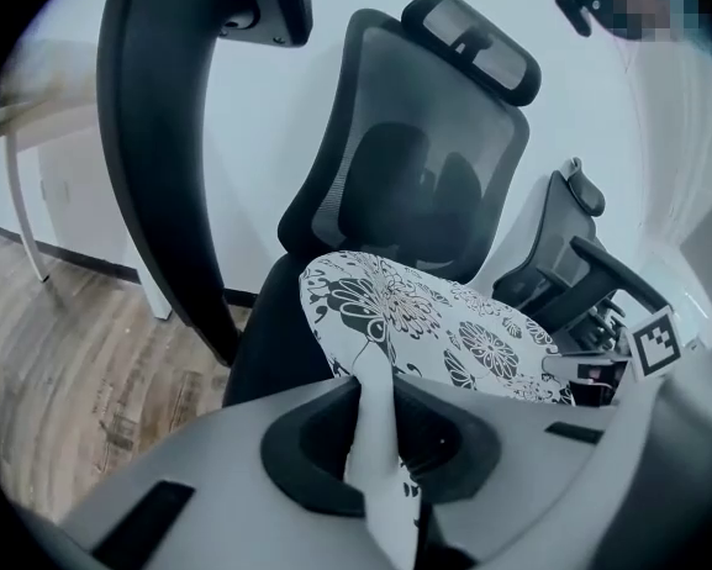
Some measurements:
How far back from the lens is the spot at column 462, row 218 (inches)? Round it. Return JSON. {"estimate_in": 14}
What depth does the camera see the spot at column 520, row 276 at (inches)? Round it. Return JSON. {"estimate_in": 24}
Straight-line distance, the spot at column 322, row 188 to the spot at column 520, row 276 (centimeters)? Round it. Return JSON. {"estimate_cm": 80}
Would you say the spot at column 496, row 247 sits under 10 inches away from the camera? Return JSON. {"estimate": false}
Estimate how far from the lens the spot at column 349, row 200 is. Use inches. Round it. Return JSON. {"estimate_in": 12}
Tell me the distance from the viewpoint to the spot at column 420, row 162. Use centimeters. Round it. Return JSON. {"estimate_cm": 30}
